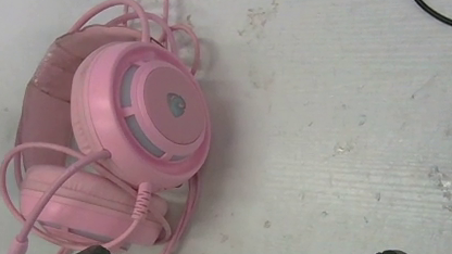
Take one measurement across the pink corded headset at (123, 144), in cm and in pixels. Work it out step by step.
Actual size: about 13.2 cm
Endpoints: (22, 114), (199, 168)
Size in pixels = sqrt((199 - 22)^2 + (168 - 114)^2) = 185 px
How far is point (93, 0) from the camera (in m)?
0.45
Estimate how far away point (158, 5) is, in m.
0.41
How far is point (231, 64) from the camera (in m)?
0.37
